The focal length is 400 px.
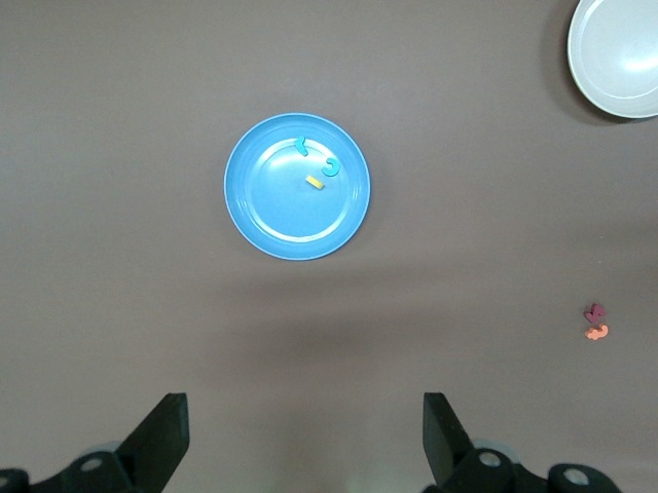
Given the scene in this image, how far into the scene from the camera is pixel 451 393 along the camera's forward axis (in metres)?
0.616

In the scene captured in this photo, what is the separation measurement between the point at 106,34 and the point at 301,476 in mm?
712

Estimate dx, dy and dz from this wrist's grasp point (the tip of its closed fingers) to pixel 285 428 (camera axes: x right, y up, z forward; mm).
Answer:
(-64, -219, 464)

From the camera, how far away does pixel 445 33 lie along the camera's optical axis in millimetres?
524

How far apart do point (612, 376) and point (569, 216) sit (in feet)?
0.868

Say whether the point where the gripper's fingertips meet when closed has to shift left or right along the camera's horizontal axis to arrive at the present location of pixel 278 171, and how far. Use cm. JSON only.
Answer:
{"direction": "left", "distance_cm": 6.4}

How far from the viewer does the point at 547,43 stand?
52.5 centimetres

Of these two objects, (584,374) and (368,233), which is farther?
(584,374)

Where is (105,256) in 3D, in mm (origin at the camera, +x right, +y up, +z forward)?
(-333, -8, 581)

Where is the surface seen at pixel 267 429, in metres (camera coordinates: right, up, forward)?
(-0.102, -0.284, 0.629)

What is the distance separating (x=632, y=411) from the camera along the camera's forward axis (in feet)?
2.031

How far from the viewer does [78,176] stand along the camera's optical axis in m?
0.560

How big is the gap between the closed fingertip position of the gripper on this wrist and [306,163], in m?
0.427

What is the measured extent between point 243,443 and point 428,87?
1.975 ft

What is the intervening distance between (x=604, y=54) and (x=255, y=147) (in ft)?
1.569

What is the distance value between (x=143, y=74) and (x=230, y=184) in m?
0.189

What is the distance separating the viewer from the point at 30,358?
24.02 inches

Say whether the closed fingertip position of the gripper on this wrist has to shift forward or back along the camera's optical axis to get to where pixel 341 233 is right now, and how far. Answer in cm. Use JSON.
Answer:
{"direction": "forward", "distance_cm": 39.4}

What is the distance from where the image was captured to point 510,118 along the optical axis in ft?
1.780

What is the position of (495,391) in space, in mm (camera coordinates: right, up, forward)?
(253, -219, 615)

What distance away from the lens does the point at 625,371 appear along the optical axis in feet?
1.991

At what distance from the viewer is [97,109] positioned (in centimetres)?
54.4

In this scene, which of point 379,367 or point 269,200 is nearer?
point 269,200

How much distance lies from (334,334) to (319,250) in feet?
0.439
